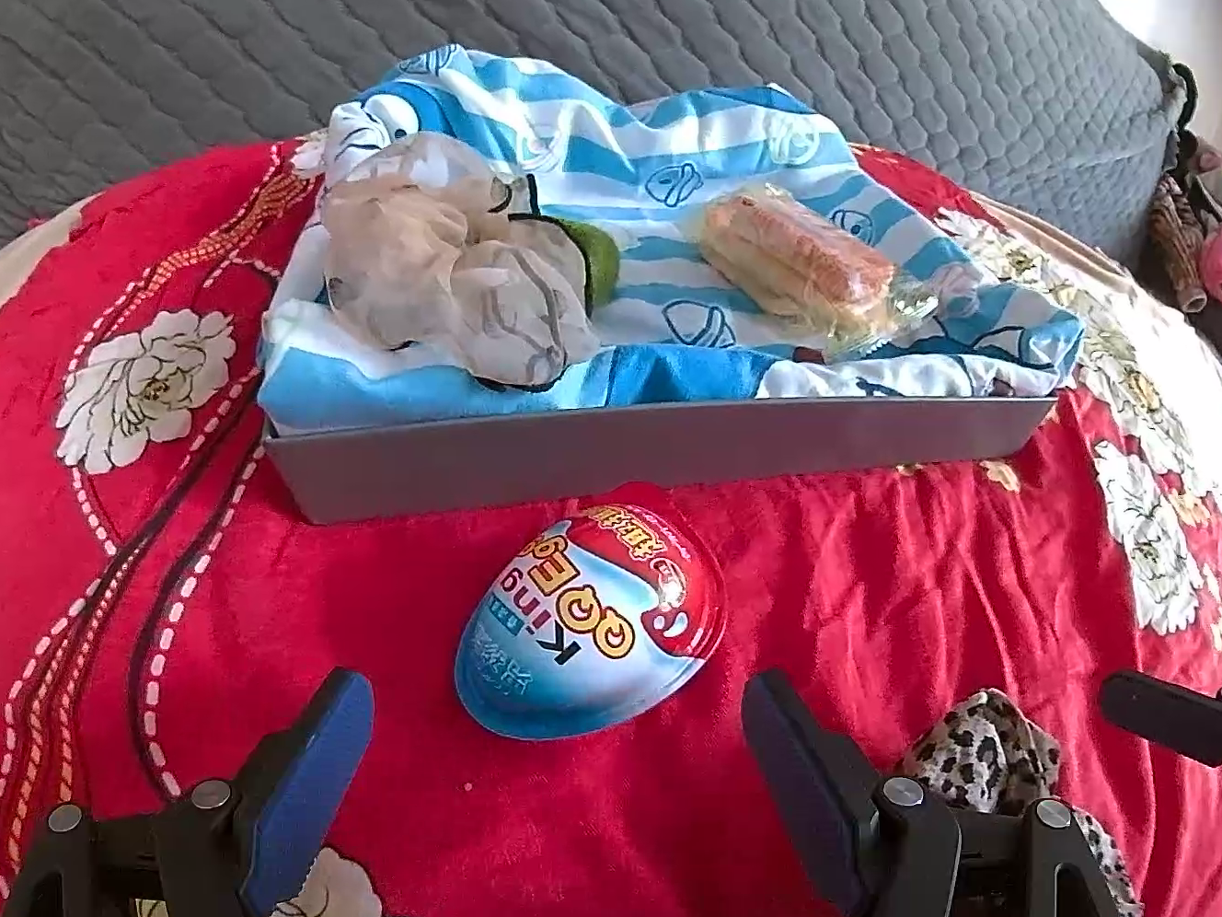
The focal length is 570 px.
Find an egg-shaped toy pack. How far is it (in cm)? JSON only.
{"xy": [593, 621], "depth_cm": 11.5}
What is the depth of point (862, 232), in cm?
25.2
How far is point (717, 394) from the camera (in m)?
0.157
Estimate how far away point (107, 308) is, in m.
0.195
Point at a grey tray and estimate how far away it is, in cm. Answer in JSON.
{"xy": [664, 450], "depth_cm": 16.4}
